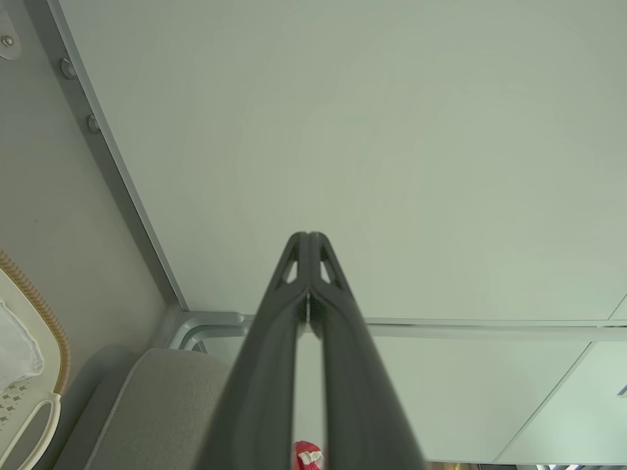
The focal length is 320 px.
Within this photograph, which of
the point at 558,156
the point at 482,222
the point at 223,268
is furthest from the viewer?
the point at 223,268

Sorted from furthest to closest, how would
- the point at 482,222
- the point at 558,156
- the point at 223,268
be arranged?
the point at 223,268
the point at 482,222
the point at 558,156

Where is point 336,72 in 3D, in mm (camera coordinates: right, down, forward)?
(37, -257, 495)

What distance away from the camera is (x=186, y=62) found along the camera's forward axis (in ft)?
1.622

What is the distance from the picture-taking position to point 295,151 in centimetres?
58.1

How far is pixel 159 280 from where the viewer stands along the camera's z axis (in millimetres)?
884

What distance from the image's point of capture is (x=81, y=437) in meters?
0.532

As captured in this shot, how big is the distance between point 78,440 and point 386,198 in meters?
0.710

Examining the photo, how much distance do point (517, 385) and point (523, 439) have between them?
1.181ft

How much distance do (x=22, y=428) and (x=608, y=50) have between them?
929 mm

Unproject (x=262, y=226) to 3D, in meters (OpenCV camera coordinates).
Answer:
(-0.107, -0.020, 0.690)

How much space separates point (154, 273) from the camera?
0.858 m

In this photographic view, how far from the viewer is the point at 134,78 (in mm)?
513

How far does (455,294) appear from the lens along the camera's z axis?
0.779 metres

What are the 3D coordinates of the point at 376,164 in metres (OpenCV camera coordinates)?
(0.117, -0.129, 0.586)

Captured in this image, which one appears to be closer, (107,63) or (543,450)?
(107,63)

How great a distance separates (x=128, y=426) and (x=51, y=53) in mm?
669

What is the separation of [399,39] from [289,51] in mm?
164

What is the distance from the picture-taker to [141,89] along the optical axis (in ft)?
1.716

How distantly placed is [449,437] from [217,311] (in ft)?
3.348

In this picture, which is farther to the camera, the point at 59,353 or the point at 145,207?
the point at 145,207

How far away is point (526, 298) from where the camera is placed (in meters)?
0.764
